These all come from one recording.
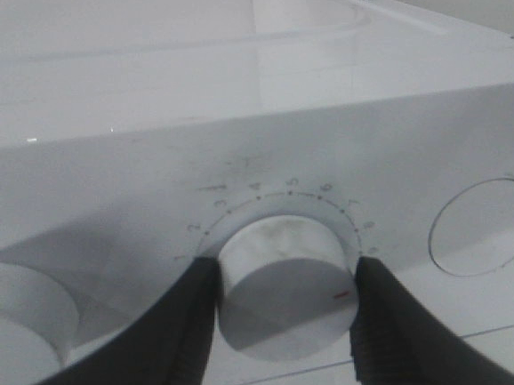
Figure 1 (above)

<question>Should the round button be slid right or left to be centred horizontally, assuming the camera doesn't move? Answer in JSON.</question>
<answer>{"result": "left"}</answer>
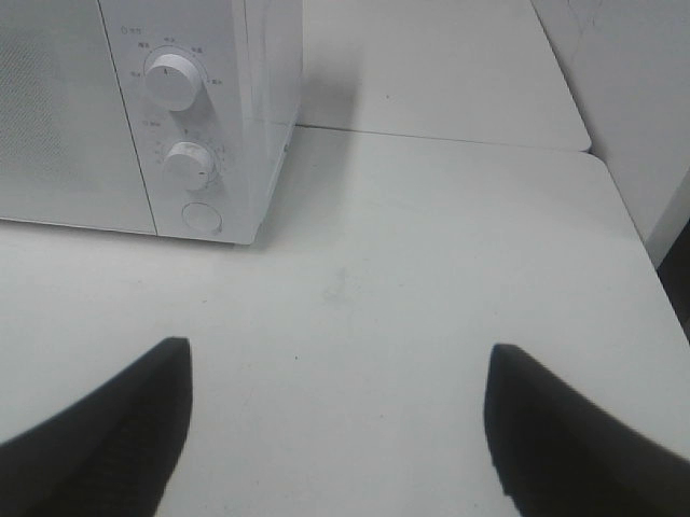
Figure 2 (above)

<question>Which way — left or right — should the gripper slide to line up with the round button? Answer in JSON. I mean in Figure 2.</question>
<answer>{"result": "left"}</answer>
